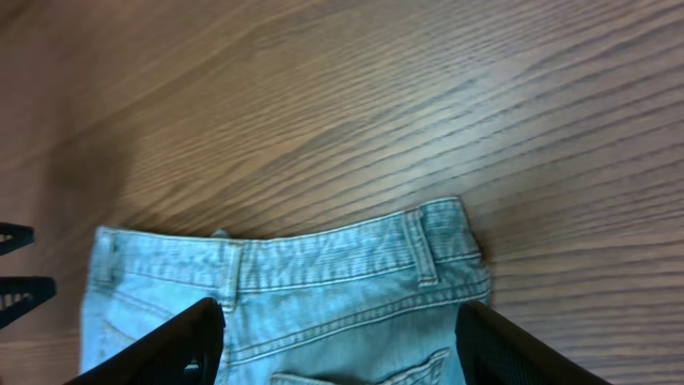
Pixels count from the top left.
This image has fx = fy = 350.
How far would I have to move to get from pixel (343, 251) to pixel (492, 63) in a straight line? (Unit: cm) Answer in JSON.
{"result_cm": 16.4}
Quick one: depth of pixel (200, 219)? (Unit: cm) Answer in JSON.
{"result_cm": 32.1}
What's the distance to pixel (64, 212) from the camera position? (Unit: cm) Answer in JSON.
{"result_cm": 39.4}
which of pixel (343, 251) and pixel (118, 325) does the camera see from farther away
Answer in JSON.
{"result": "pixel (118, 325)"}
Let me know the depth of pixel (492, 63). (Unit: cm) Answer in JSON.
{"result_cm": 22.4}
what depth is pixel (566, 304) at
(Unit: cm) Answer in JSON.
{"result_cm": 21.7}
